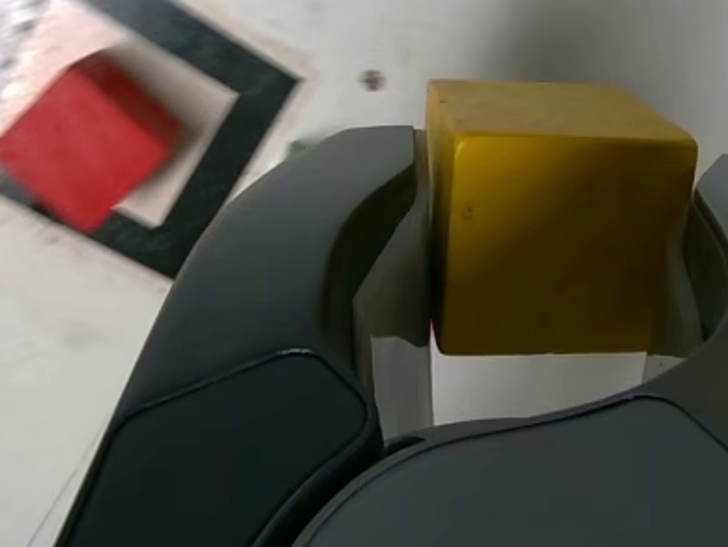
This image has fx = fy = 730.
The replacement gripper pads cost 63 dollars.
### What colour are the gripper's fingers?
Dark grey

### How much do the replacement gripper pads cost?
The replacement gripper pads cost 63 dollars.

### Check if the red cube seen at x=77, y=139 is closer to camera than the yellow cube seen at x=556, y=216.
Nope

### Depth order question: does the spot at pixel x=622, y=246 come after the spot at pixel x=42, y=130 going away from the camera?
Nope

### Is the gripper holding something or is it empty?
The gripper is holding a block between its fingers.

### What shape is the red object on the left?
The red object is shaped like a cube.

